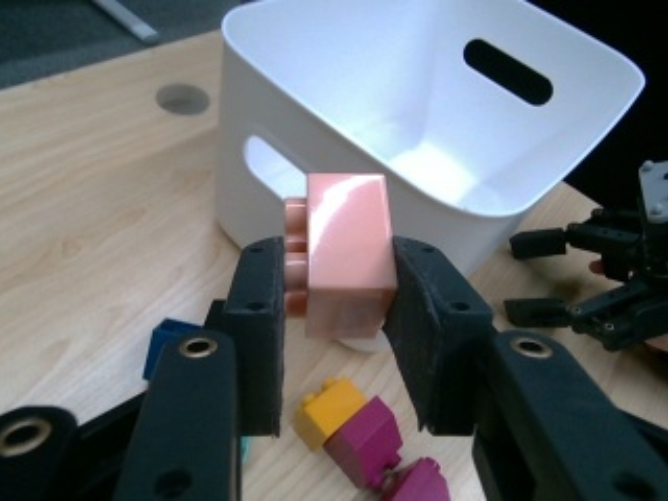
Which is the more distant of the spot at (395, 69) and the salmon-pink brick at (349, 251)? Reply in plain English.
Answer:
It would be the spot at (395, 69).
Which is the more distant of the spot at (320, 218) and the spot at (184, 318)? Reply in plain English.
Answer:
It would be the spot at (184, 318).
Which is the more distant of the spot at (255, 460) and the spot at (55, 213)? Reply in plain English.
Answer:
It would be the spot at (55, 213).
Length of the straight line joining the spot at (184, 318) and the salmon-pink brick at (349, 251) (millimetres)? Reply in plain English.
Answer:
Estimated: 207 millimeters.
Range to the spot at (186, 120) (millimetres)? Reply in plain English.
Answer:
Close to 396 millimeters.
